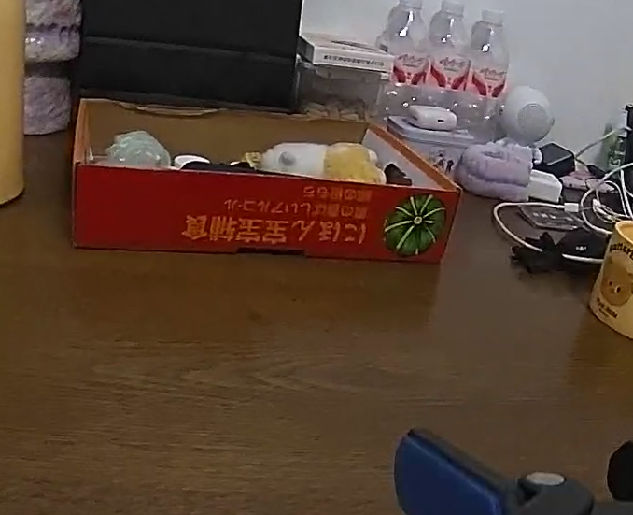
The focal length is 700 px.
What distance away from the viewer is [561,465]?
0.39m

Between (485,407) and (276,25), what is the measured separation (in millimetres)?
531

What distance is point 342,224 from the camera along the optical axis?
587 millimetres

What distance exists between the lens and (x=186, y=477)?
1.065ft

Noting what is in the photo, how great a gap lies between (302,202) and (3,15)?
29.7cm

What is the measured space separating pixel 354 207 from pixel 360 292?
7.6cm

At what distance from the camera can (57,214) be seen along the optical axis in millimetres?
583

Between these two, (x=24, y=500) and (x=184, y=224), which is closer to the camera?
(x=24, y=500)

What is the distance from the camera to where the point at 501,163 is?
33.41 inches

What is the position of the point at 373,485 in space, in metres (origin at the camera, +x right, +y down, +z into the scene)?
(0.033, 0.116, 0.346)

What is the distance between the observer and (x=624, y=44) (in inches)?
38.72

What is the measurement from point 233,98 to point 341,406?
506 mm

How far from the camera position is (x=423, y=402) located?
1.389 feet

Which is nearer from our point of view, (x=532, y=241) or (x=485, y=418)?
(x=485, y=418)

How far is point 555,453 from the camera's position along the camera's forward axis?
0.40 meters

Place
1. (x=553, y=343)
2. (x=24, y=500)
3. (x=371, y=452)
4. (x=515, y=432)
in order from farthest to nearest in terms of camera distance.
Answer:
1. (x=553, y=343)
2. (x=515, y=432)
3. (x=371, y=452)
4. (x=24, y=500)

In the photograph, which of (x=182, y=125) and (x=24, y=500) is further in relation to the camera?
(x=182, y=125)

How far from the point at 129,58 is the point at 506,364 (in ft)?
1.80

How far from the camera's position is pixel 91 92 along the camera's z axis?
77.7cm

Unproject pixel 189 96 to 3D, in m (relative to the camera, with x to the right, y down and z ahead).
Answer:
(-0.148, -0.192, 0.802)

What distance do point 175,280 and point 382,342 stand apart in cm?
15.9

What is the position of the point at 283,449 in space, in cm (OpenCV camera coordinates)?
(-1.6, 10.1, 35.8)

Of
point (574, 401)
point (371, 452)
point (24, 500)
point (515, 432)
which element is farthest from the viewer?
point (574, 401)
